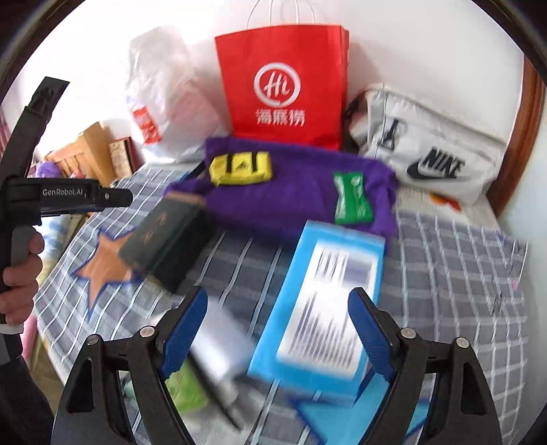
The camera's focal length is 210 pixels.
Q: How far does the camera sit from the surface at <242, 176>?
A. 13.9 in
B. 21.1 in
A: A
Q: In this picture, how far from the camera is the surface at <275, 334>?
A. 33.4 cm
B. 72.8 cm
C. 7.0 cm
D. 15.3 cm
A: D
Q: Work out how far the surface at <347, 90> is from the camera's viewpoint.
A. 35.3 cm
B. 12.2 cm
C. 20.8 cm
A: A
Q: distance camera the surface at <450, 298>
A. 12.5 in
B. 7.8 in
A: B
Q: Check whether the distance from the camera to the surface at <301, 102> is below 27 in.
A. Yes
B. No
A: A
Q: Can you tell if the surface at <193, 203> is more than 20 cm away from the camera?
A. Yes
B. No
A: A
